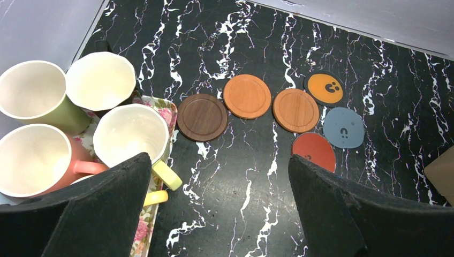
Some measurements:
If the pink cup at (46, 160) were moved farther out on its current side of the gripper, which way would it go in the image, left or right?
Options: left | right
left
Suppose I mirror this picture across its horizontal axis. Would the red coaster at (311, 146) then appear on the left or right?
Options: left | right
right
